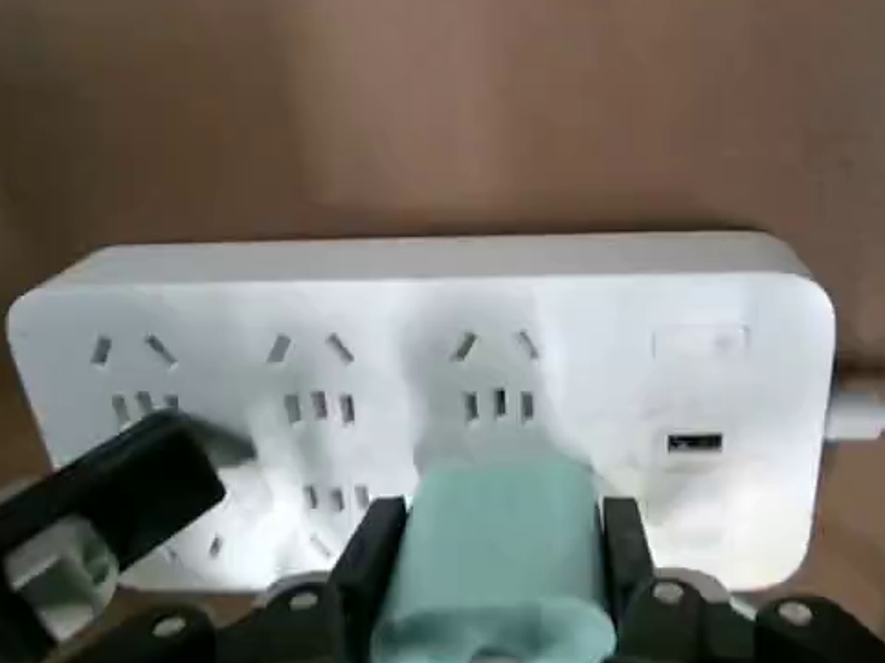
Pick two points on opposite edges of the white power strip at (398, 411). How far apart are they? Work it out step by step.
Actual size ≈ 18.0 cm
Opposite edges: (33, 411), (825, 411)
Size in pixels = 825 - 33 = 792 px
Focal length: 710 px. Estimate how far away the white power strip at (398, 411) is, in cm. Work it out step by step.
Depth = focal length × actual size / size in pixels = 710 × 18.0 / 792 = 16.1 cm
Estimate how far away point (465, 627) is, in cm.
11.3
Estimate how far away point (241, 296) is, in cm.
15.0
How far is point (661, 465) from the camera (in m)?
0.163
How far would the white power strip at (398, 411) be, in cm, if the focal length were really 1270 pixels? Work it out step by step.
Depth = focal length × actual size / size in pixels = 1270 × 18.0 / 792 = 28.9 cm
